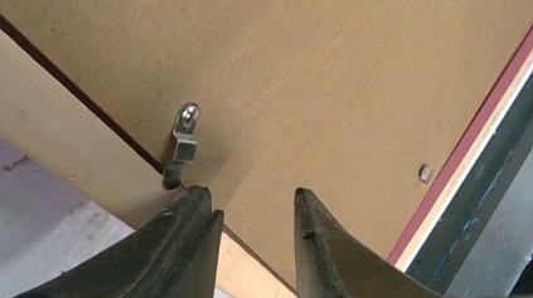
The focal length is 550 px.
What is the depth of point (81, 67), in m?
0.12
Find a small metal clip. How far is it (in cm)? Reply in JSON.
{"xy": [184, 149], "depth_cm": 15.2}
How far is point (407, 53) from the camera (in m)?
0.24
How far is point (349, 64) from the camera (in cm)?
21.0
